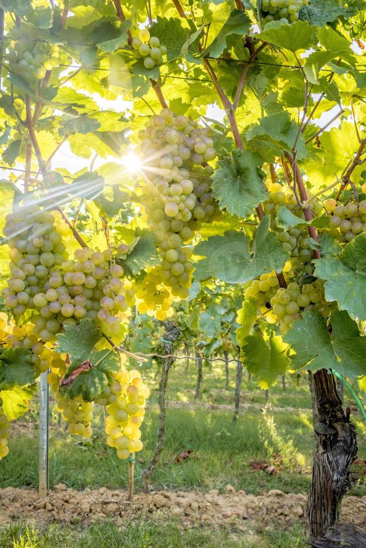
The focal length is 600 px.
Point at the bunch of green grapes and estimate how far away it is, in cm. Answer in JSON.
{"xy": [177, 190], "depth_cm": 79.1}
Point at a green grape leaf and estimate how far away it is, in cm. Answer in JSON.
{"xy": [239, 255], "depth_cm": 81.9}
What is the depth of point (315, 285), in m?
0.838
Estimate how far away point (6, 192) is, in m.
0.813
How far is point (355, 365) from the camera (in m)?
0.783
